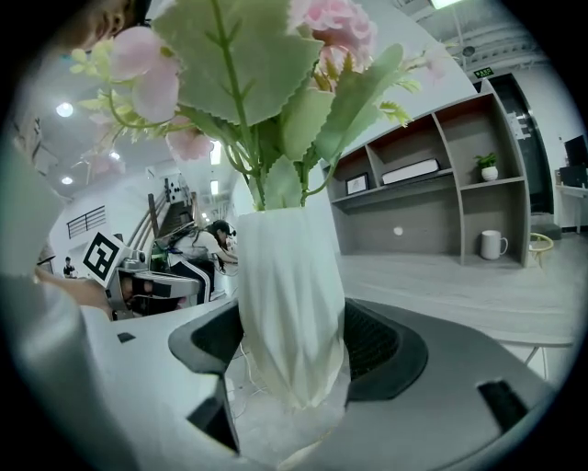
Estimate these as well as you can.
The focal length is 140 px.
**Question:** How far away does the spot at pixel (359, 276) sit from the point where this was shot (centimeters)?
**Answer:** 53.6

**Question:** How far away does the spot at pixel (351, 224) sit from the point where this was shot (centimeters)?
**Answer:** 86.9

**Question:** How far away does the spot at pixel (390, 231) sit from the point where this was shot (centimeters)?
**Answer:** 65.8

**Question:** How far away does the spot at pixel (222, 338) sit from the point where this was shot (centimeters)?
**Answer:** 7.2

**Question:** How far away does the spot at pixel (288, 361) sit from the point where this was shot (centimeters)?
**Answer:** 7.3

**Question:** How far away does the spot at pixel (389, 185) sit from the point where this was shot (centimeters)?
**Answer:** 49.6

